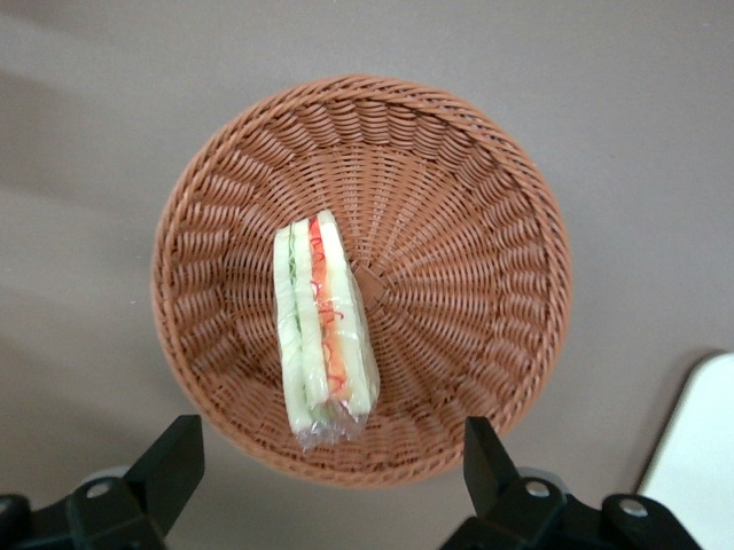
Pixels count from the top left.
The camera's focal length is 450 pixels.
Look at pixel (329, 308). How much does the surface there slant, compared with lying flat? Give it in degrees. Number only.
39
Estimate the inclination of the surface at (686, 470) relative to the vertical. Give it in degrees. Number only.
88
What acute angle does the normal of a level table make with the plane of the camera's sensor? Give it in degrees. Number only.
81
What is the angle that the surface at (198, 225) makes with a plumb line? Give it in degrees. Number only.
30
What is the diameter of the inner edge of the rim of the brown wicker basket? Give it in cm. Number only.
27.4
